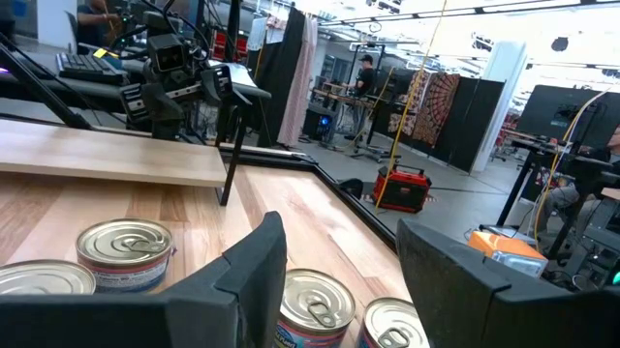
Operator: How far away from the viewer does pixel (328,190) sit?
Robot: 73.3 cm.
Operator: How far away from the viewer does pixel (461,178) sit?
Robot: 519.7 cm.
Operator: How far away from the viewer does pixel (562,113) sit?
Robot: 255.3 cm.
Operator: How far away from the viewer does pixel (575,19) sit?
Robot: 419.4 cm.
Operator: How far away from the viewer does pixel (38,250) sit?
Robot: 33.0 cm.
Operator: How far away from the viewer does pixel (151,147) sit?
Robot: 58.6 cm.
